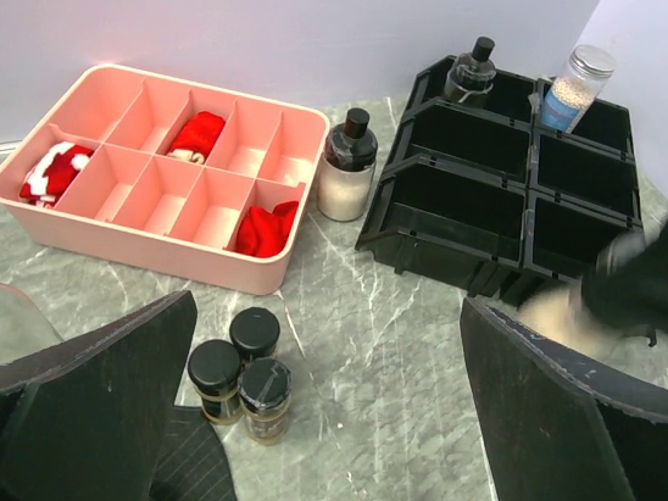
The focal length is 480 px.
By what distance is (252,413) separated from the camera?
0.37 meters

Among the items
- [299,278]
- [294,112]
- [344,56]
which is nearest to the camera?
[299,278]

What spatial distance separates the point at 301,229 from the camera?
0.58 meters

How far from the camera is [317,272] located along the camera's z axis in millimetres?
552

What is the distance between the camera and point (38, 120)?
24.25 inches

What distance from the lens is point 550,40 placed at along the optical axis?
0.80 metres

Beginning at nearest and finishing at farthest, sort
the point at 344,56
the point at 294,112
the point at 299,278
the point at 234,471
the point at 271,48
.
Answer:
the point at 234,471 < the point at 299,278 < the point at 294,112 < the point at 271,48 < the point at 344,56

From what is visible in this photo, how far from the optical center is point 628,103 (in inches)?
29.57

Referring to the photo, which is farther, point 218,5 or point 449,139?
point 449,139

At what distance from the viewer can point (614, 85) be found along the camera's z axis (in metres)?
0.77

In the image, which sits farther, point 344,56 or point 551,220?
point 344,56

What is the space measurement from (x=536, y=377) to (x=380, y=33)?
0.67 meters

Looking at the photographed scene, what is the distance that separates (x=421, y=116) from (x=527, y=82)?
0.590ft

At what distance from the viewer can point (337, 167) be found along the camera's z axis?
532 millimetres

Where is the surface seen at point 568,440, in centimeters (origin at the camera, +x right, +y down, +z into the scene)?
(3.8, 3.1, 7.6)

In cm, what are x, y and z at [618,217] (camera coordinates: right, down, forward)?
(33.3, -3.8, 54.4)

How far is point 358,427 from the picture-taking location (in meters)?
0.46

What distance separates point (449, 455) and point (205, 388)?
242 mm

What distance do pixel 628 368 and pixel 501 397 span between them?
0.52 m

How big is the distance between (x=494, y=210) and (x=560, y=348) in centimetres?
51.2

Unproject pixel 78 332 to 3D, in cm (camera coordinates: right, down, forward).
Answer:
(-25.5, 8.2, 48.0)

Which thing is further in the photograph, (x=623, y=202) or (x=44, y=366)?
(x=623, y=202)

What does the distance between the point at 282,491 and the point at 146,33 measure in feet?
1.74
